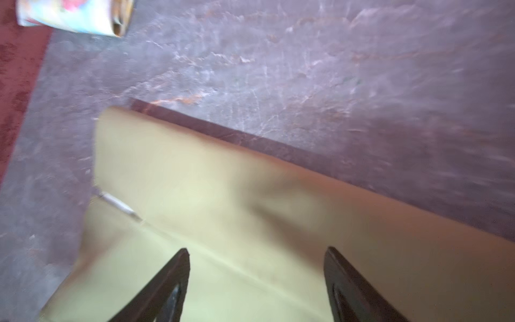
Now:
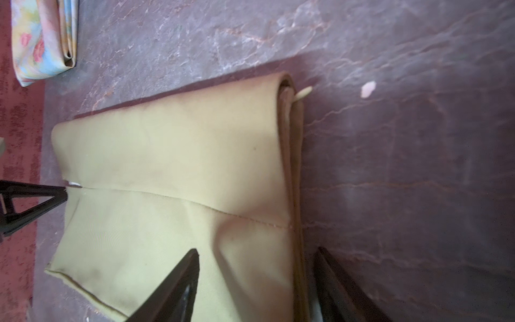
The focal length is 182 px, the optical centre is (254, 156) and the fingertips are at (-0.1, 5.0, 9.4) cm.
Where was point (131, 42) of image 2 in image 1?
[251, 55]
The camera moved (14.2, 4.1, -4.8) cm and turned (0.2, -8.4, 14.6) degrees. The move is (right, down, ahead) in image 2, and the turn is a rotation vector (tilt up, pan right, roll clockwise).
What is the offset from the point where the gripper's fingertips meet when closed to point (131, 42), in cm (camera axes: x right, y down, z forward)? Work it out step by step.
Same point in image 1: (251, 55)
Lens distortion: small
Corrected for the turn = (251, 55) rotated by (-0.2, 8.4, -14.6) degrees = (252, 57)
Parallax in x = 252 − 131 = 121 px
Pixels from centre = 252 − 254 = -2 px
Depth = (focal length × move right − pixels from centre × move ahead) / parallax = (182 × 14.2 − (-2) × (-4.8)) / 121 = (2584.4 − 9.6) / 121 = 2574.8 / 121 = 21.3 cm
Right of the camera ≈ -14.5 cm
Down from the camera ≈ -12.6 cm
From the fingertips = (right, down, depth) − fingertips = (-14.5, -12.6, 21.3) − (-0.1, 5.0, 9.4) = (-14.4, -17.6, 11.9) cm
If I closed now, would that point be between the fingertips? no
